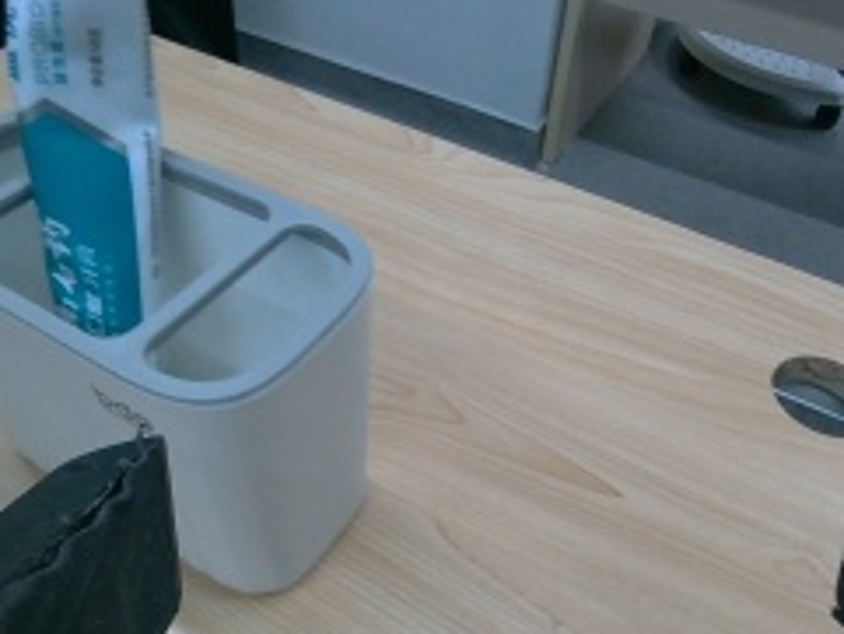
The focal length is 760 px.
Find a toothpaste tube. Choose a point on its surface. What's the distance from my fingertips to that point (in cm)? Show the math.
Where the fingertips would meet: pixel (503, 464), depth ≈ 11.2 cm
Toothpaste tube: pixel (75, 40), depth ≈ 20.7 cm
Forward = object depth - fingertip depth = 20.7 - 11.2 = 9.5 cm
Right of the fingertips ≈ -10.9 cm
Down from the fingertips ≈ -11.0 cm
Straight-line distance = √(forward² + right² + down²) = √(9.5² + (-10.9)² + (-11.0)²) = 18.2 cm
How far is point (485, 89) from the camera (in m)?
1.486
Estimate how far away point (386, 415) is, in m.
0.325
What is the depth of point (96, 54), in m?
0.211
